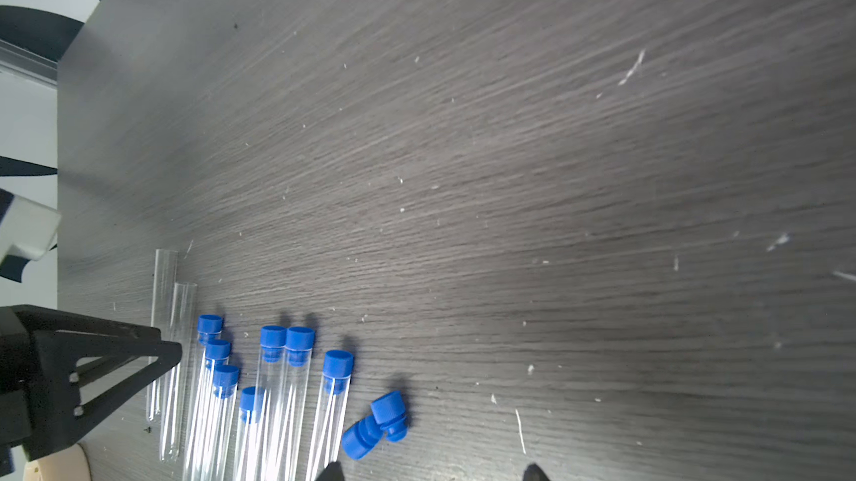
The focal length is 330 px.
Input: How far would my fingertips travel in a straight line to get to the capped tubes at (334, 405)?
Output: roughly 5.0 inches
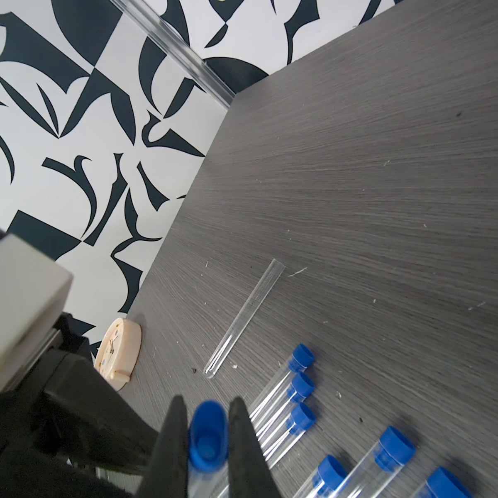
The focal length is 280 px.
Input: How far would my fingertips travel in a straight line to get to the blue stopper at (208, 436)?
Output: roughly 0.8 inches
